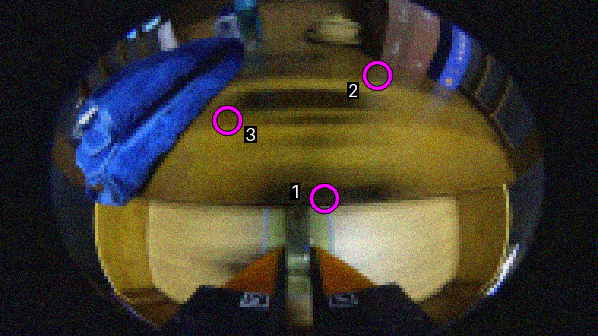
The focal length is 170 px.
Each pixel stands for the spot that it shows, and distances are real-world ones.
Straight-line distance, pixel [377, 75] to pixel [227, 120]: 6 in.
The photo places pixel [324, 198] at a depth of 3 in.
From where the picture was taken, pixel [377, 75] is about 5 in away.
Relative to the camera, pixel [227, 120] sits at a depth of 4 in.
